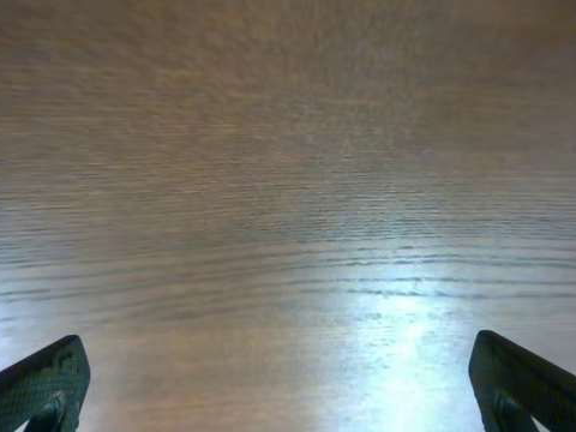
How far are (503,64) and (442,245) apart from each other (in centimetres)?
8.9

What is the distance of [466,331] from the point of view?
9.04 inches

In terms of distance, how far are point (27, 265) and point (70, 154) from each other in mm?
57

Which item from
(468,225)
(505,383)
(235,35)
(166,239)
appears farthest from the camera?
(468,225)

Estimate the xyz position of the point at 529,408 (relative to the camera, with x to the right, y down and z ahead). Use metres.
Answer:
(0.047, 0.037, 0.075)

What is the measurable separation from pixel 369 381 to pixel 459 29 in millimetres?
191

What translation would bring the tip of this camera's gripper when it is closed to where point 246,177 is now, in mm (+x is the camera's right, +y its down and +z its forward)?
(-16, -51, 77)

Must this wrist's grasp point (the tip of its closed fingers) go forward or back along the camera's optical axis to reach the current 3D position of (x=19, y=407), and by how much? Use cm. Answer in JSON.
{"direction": "back", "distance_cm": 2.5}

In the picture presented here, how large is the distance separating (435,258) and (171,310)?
13.8 cm

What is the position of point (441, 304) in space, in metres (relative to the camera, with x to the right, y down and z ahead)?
(0.085, 0.049, 0.218)

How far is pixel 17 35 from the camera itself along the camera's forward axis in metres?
0.14

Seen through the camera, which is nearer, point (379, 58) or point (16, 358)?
point (379, 58)

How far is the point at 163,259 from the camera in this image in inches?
7.10

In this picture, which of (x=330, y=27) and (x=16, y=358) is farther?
(x=16, y=358)

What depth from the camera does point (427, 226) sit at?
197mm

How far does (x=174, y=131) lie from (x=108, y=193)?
0.04 m

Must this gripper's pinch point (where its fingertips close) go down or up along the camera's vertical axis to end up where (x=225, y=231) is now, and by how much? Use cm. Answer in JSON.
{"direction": "up", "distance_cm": 2.7}

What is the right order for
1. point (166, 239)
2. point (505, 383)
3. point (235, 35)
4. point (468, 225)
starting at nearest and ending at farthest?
point (505, 383) → point (235, 35) → point (166, 239) → point (468, 225)

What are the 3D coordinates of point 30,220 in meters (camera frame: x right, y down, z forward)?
(-0.110, 0.002, 0.163)

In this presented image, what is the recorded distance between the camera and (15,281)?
0.567 feet

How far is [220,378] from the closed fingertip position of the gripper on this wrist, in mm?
136

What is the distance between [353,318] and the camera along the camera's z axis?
0.695 ft

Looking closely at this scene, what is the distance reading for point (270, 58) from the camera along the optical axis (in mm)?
155

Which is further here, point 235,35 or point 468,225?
point 468,225

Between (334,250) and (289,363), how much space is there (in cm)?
7.3

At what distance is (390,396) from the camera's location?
0.24m

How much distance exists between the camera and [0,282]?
0.17 m
